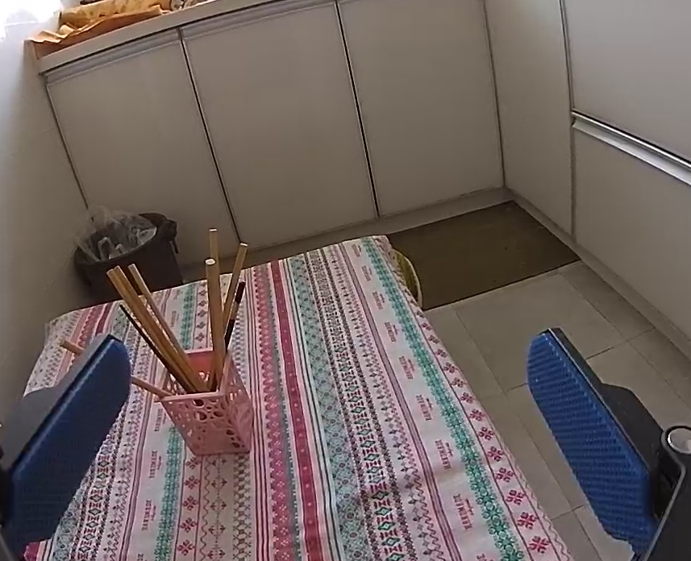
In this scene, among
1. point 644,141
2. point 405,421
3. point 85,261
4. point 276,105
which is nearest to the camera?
point 405,421

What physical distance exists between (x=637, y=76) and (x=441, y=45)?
0.624 m

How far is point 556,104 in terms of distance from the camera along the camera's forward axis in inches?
39.17

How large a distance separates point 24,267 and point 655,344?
1319 mm

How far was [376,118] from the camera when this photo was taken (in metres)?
1.271

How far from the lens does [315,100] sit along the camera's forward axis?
1.217m

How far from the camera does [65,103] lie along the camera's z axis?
3.591 feet

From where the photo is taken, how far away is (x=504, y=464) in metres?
0.443

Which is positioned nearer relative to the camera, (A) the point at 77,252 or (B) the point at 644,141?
(B) the point at 644,141

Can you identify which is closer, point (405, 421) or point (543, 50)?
point (405, 421)

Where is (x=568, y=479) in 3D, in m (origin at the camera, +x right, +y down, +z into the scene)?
(0.361, 0.340, 0.715)

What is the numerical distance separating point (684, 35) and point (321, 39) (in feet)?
2.832

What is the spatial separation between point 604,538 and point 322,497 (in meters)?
0.475

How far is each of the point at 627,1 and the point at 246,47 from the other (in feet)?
2.897

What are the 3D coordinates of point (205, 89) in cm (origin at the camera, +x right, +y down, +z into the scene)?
(-35.5, -47.5, 115.0)

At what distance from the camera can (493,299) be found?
3.775 feet

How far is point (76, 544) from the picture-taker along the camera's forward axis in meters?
0.421

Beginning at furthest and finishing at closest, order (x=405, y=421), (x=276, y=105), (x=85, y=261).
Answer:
(x=276, y=105), (x=85, y=261), (x=405, y=421)

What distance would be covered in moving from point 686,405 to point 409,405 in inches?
23.76

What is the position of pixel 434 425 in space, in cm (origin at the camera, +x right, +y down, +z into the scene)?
(9.3, 15.4, 50.5)

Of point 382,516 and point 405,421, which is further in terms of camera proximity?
point 405,421

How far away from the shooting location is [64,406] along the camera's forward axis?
3.37 inches

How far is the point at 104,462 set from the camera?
521 millimetres
